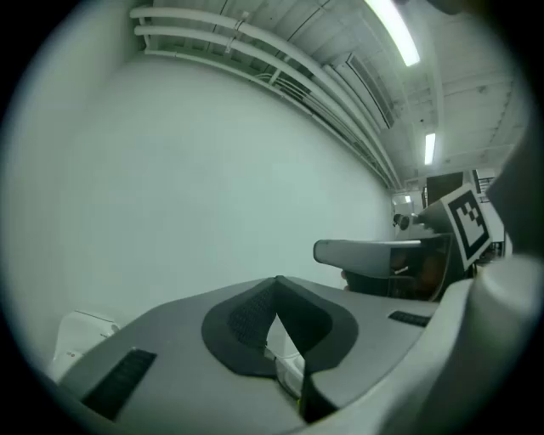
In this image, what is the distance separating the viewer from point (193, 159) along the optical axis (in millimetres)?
605

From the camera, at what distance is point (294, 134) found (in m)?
1.003

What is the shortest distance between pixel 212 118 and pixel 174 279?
963 millimetres

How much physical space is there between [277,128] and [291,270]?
1099mm

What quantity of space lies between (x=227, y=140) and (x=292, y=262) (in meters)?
0.923

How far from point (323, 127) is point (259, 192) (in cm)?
121.7

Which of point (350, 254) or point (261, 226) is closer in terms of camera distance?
point (350, 254)

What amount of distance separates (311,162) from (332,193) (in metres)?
0.374

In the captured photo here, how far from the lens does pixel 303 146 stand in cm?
103.9

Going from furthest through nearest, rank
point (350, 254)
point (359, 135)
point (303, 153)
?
point (359, 135) > point (303, 153) > point (350, 254)

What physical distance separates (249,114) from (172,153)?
2.009ft

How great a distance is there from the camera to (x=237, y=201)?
0.716m

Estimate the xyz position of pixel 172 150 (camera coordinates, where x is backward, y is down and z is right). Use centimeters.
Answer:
(-54.6, -36.2, -54.7)

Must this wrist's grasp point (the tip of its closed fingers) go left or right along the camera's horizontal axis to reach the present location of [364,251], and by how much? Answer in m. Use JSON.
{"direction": "right", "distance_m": 0.068}

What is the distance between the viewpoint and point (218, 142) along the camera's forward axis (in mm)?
678

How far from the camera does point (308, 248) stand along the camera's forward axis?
3.164 feet

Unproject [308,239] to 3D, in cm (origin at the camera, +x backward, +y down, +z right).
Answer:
(-97.9, 17.4, 28.4)

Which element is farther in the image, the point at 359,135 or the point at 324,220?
the point at 359,135

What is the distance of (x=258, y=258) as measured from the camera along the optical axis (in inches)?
29.54

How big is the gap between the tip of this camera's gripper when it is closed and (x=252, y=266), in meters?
0.673

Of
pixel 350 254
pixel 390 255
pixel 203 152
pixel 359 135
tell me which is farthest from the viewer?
pixel 359 135

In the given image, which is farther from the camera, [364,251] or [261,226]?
[261,226]

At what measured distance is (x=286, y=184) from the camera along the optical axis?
2.964 feet

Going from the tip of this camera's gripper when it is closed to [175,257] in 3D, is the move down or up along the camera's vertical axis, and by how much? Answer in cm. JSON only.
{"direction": "down", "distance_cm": 14.8}

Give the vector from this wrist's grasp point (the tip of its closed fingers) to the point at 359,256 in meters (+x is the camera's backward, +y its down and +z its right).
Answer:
(0.016, -0.020, 0.066)

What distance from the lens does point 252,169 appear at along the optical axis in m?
0.780

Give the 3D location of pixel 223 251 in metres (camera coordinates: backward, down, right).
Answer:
(-0.648, 0.187, -0.265)
